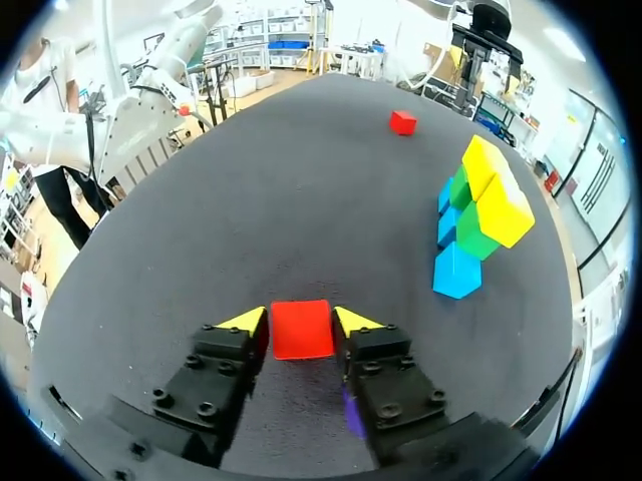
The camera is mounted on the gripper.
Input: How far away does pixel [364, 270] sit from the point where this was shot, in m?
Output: Estimated at 0.150 m.
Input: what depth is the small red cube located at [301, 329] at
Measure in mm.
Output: 106 mm or so.
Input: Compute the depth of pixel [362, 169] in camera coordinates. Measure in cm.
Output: Close to 21.9 cm.
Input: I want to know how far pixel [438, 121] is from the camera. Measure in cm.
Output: Pixel [438, 121] sits about 35.2 cm away.
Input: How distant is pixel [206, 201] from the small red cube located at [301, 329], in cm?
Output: I'd say 14.6 cm.
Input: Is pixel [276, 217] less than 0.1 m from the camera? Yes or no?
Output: no
